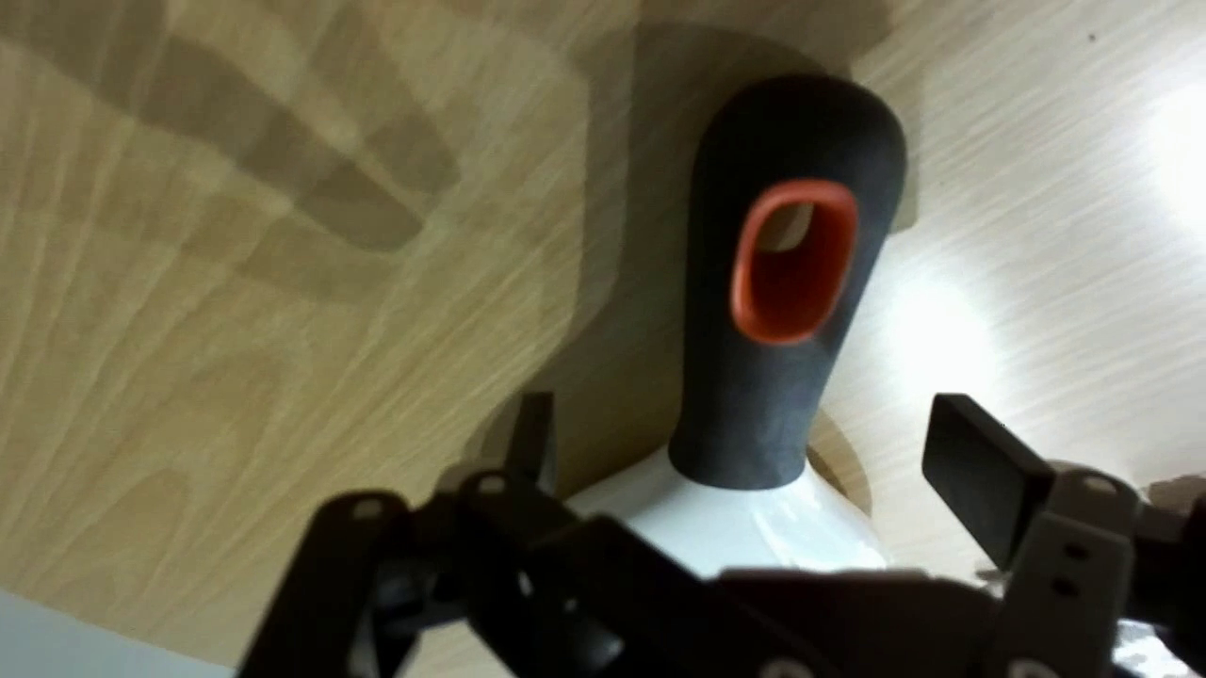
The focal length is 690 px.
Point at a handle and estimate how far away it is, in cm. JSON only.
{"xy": [806, 128], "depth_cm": 11.2}
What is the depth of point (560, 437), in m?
0.229
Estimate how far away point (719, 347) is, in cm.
14.5
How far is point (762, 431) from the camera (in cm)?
16.1
